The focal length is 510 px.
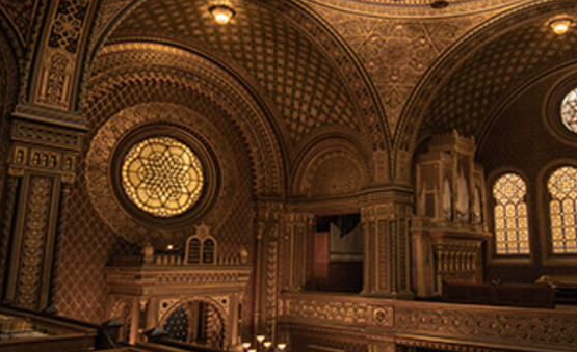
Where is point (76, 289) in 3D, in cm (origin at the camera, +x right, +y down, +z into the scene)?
(-403, 219, 1060)

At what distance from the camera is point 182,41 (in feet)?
39.4

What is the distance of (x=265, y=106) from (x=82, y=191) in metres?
4.94

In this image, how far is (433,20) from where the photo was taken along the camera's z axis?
11.1m

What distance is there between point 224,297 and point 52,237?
16.3 ft

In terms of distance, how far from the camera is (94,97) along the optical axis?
11.1m

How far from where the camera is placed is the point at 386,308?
11.4 m

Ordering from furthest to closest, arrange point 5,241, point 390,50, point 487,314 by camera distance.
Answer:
point 390,50 > point 487,314 > point 5,241

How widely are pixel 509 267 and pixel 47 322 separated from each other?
37.2 ft

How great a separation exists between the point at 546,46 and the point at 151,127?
9.76 m

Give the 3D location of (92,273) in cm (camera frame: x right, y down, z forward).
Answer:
(-384, 194, 1087)

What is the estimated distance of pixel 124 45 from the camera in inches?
445

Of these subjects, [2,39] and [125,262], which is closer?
[2,39]

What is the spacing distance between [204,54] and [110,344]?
8860mm

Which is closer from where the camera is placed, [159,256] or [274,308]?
[159,256]

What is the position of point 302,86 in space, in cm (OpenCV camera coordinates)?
(38, -229, 1316)

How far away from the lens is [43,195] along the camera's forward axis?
7.98 meters

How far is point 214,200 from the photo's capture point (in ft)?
42.3

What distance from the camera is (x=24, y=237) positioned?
7.75 metres

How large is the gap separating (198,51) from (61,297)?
235 inches

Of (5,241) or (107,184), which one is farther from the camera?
(107,184)

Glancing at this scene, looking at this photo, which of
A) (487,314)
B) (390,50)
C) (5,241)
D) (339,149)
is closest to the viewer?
(5,241)

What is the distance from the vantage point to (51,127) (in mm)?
8015
